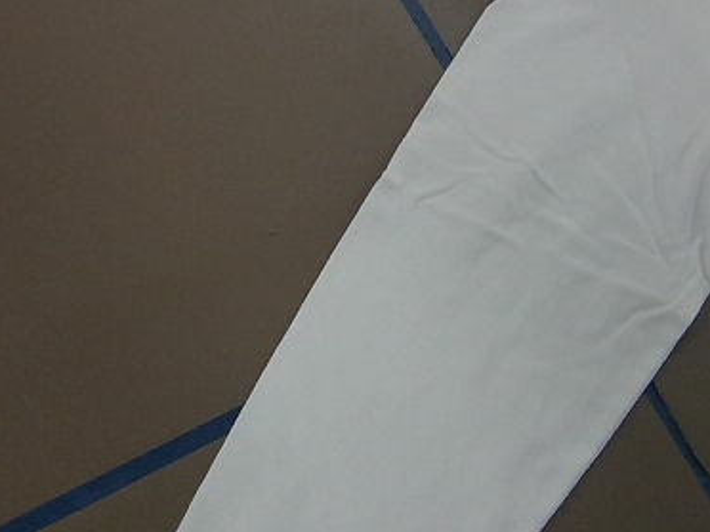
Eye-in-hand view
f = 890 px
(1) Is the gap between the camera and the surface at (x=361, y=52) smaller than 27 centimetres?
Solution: No.
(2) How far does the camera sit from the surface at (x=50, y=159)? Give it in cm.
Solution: 47.0
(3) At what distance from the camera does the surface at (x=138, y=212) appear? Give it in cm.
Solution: 46.7
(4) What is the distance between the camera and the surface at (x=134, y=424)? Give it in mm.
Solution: 433
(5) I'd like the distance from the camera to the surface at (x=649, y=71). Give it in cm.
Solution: 54.2
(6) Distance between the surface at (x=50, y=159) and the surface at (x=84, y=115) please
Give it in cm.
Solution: 3.1
